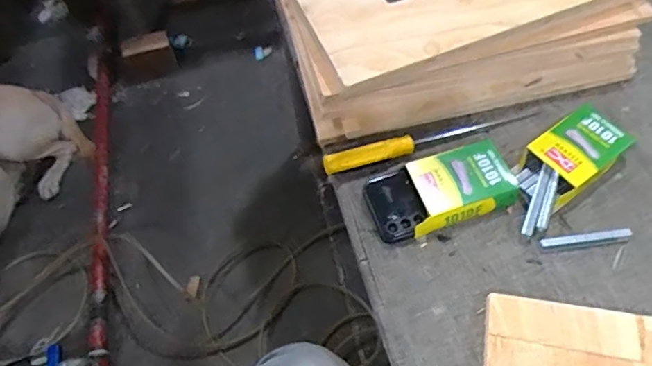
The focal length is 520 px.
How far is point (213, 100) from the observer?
1444mm

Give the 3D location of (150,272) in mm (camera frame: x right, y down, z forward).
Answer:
(-374, 191, 1101)

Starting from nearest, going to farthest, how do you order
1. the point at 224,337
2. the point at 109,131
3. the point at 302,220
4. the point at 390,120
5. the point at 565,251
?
the point at 565,251 < the point at 390,120 < the point at 224,337 < the point at 302,220 < the point at 109,131

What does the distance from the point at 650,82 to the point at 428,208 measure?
0.385 metres

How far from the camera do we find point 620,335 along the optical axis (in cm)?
50.6

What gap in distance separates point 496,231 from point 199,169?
90.2 centimetres

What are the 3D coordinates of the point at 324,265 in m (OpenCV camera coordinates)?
(-0.004, 0.181, 1.129)

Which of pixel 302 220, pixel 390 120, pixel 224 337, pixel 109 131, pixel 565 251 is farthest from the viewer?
pixel 109 131

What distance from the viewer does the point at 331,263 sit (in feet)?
3.705

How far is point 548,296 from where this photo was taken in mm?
548

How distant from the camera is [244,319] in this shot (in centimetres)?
107.8

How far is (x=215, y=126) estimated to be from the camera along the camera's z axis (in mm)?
1402

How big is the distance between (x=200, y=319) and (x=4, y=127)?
671mm

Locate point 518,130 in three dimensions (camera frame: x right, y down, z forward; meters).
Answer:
(0.249, -0.068, 0.670)

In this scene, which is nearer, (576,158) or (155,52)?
(576,158)

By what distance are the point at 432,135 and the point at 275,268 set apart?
59.6 cm

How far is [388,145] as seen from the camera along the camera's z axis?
62.6 cm

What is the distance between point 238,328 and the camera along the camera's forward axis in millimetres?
1069

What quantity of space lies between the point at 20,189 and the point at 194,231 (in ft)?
1.461

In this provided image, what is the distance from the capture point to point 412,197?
59.1 cm

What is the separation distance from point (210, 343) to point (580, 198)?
76.3 cm

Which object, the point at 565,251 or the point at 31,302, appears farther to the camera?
the point at 31,302

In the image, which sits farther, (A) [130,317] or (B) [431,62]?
(A) [130,317]
